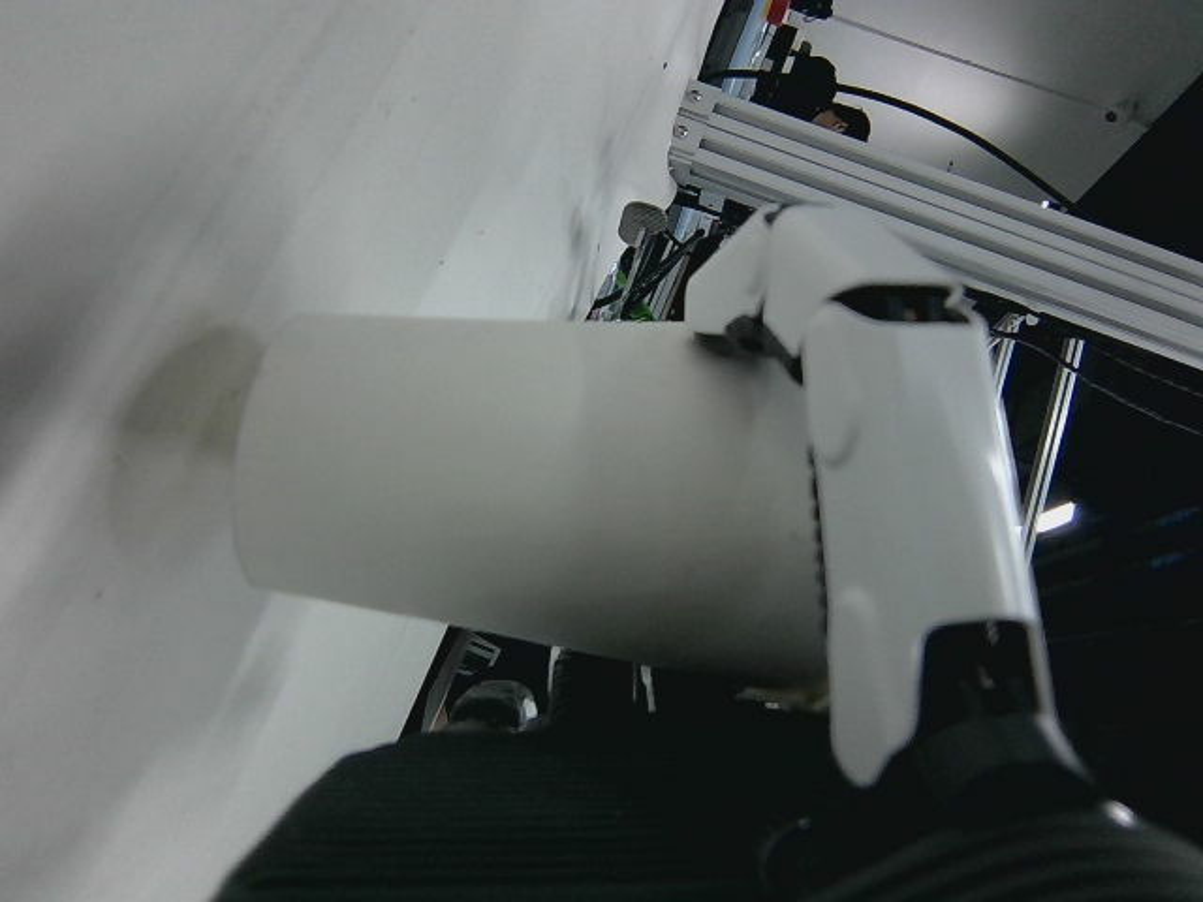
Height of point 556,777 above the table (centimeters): 8.8
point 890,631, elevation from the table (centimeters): 10.9
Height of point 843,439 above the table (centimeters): 10.1
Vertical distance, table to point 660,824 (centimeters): 9.8
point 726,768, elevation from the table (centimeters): 10.4
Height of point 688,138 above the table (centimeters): 2.0
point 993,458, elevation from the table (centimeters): 11.4
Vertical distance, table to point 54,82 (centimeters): 0.0
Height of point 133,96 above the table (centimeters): 0.0
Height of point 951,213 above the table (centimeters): 20.3
